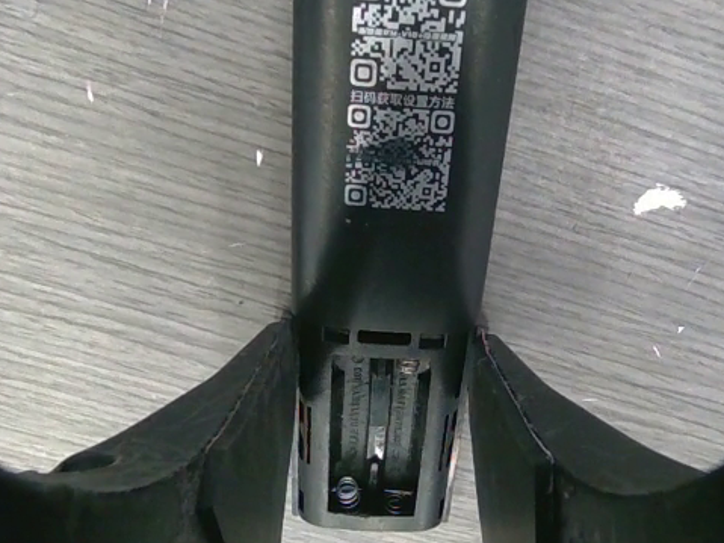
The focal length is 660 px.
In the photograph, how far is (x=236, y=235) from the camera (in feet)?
0.467

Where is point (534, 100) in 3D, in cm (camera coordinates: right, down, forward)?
(3.4, -3.3, 12.6)

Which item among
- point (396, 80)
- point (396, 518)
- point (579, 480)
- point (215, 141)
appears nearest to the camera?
point (579, 480)

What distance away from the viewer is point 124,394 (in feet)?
0.534

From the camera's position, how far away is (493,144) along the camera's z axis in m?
0.118

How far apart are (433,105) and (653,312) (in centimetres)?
7.3

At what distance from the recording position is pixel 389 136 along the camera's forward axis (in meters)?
0.115

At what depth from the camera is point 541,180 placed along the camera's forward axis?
13.3cm

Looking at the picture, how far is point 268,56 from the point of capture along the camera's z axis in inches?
4.94

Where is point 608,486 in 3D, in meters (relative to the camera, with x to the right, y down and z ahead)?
(0.024, 0.021, 0.062)

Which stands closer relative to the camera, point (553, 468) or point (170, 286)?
point (553, 468)

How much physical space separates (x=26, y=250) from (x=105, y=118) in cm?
3.7

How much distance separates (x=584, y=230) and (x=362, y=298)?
0.050m

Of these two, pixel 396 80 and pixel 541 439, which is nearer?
pixel 541 439

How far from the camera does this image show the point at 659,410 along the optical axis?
156 millimetres

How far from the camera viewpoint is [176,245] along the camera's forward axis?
144 millimetres

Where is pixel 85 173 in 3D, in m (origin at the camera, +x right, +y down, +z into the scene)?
(-0.057, -0.020, 0.138)

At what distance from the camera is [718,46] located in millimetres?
119

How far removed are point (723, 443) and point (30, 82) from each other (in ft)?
0.583

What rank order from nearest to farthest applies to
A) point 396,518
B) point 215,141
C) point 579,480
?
point 579,480, point 215,141, point 396,518

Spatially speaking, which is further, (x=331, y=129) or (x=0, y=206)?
(x=0, y=206)

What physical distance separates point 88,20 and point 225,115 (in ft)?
0.098

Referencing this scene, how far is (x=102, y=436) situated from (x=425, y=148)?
0.373ft
